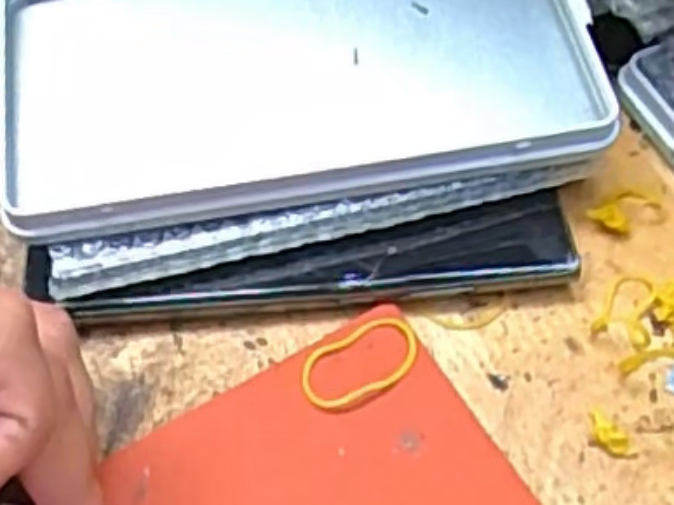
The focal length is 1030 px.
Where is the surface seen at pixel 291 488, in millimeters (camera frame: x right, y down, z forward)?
(-13, 62, 281)

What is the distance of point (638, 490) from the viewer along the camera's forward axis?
0.940ft

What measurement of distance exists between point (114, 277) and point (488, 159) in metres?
0.11

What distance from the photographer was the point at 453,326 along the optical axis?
31.2 cm

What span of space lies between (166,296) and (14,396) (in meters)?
0.09

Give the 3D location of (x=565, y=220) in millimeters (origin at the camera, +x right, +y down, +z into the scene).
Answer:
(70, -11, 326)

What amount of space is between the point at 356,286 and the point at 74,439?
0.10 m

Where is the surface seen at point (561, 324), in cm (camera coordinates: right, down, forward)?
(6.5, 2.0, 31.1)

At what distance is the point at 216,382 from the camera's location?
30.4cm

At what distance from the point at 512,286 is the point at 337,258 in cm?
5.3

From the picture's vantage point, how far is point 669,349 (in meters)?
0.31

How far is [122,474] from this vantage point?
283 millimetres

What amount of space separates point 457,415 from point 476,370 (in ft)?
0.06

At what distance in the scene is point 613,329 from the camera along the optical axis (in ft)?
1.01

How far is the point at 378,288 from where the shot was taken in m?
0.31

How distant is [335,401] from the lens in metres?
0.29

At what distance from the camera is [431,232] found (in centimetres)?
32.0

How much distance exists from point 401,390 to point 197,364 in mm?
61
